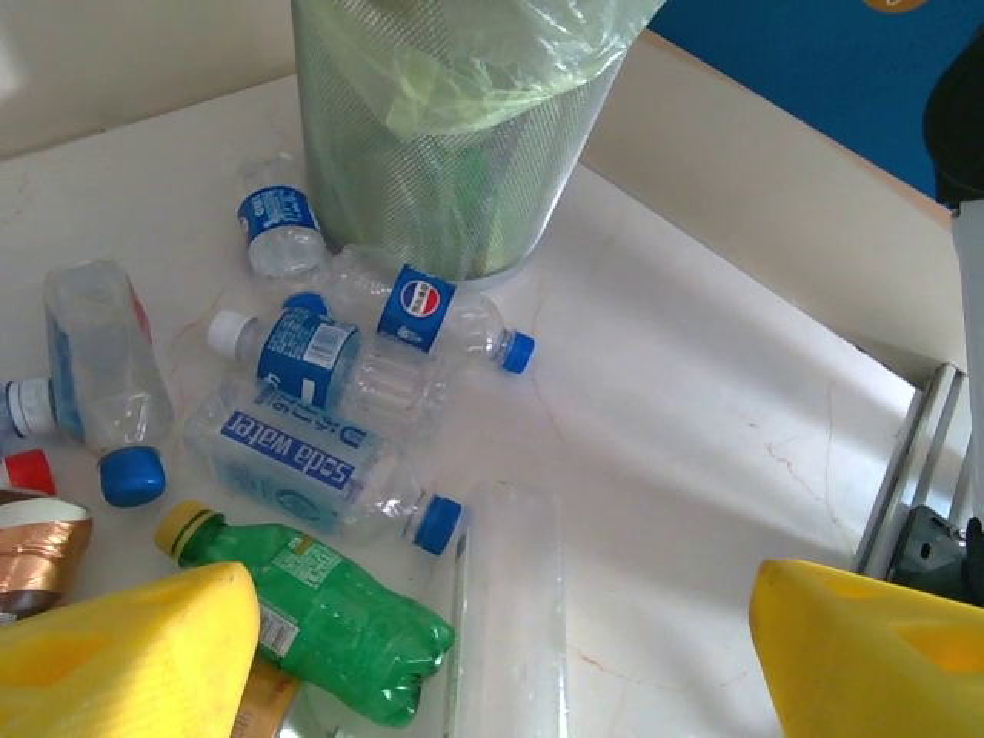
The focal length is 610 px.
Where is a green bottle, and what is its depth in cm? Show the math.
Position in the image: (366, 644)
Edges: (160, 525), (426, 677)
Span in pixels = sqrt((426 - 160)**2 + (677 - 525)**2) = 306 px
Real span ~ 15.6 cm
Depth = focal length * real span / span in pixels = 610 * 15.6 / 306 = 31.1 cm
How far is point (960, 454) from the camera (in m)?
0.544
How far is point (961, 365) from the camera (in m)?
0.616
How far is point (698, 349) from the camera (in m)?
0.542
